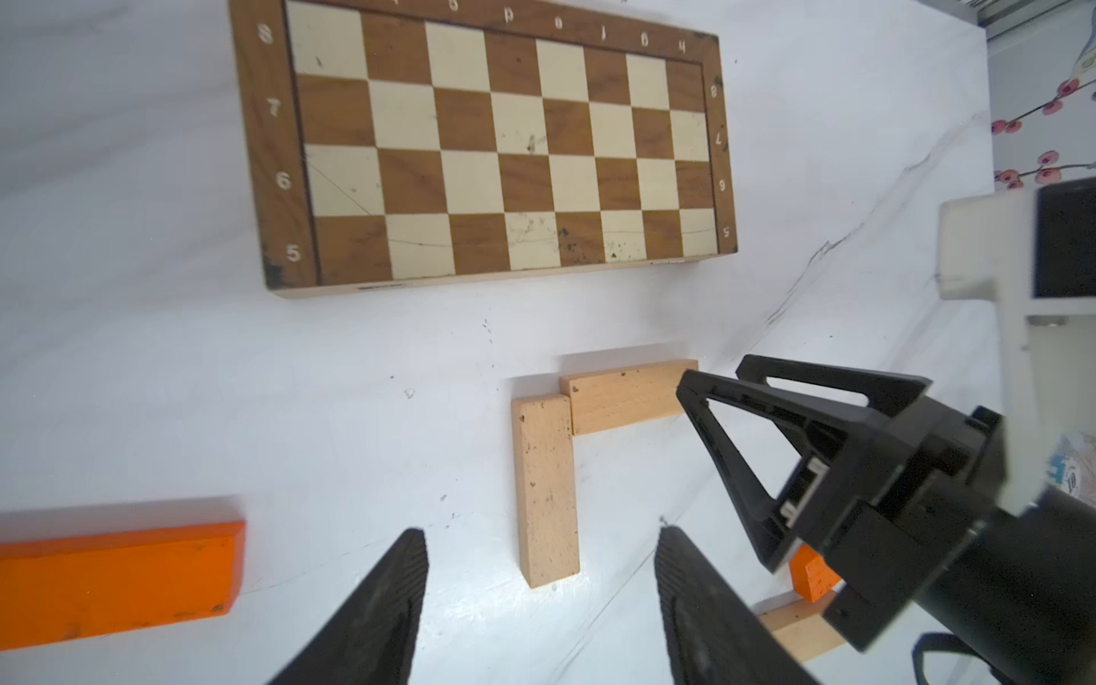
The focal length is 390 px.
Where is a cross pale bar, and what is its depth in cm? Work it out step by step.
Pixel: (621, 399)
Opposite edges: (628, 367), (636, 423)
Size in pixels = √((636 − 628)² + (423 − 367)²) = 57 px
Real size ≈ 3.1 cm
Depth = focal length × real size / size in pixels = 390 × 3.1 / 57 = 21.2 cm
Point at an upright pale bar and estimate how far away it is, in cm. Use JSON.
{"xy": [548, 491], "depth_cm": 19.7}
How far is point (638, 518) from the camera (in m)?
0.236
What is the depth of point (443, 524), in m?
0.192
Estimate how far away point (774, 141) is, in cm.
28.6
